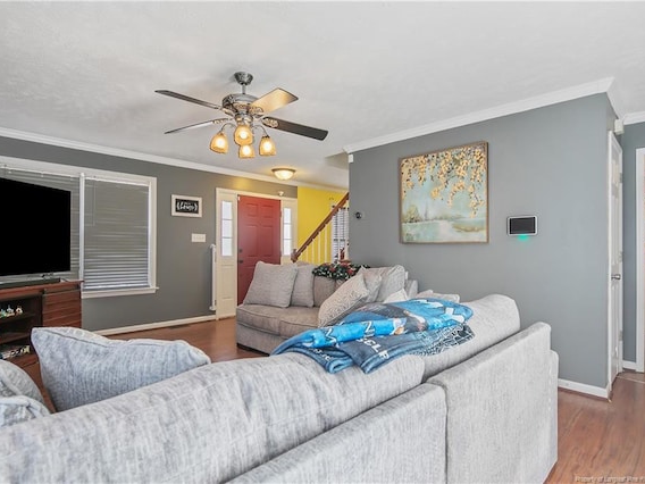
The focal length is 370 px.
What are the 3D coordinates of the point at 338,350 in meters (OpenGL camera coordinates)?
(0.05, -0.30, -1.01)

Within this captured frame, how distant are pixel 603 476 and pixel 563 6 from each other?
2.47 metres

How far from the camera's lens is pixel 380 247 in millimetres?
4491

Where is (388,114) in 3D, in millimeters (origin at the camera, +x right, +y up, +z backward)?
(657, 1255, -3620)

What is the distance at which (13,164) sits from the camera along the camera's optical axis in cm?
425

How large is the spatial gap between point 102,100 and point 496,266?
388 centimetres

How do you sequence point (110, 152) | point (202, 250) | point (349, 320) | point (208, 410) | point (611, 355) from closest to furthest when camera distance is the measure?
1. point (208, 410)
2. point (349, 320)
3. point (611, 355)
4. point (110, 152)
5. point (202, 250)

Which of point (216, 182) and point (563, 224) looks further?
point (216, 182)

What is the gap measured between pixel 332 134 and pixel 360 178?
2.40 feet

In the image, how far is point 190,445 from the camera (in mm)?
654

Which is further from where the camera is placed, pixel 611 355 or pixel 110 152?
pixel 110 152

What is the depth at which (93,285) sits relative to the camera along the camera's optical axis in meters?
4.79

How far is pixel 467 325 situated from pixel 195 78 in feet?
8.62

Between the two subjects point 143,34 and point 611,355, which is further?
point 611,355

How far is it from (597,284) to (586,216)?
1.79 ft

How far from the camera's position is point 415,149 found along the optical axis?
413 cm

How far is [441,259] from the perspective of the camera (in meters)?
3.89

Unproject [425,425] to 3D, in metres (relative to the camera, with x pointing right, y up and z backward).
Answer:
(0.27, -0.48, -0.97)

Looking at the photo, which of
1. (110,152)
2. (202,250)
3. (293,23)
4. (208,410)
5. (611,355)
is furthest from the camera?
(202,250)

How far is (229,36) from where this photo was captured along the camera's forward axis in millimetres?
2283

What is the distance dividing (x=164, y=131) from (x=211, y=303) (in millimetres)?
2829

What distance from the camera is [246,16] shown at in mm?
2079

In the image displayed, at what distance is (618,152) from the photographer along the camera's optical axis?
128 inches
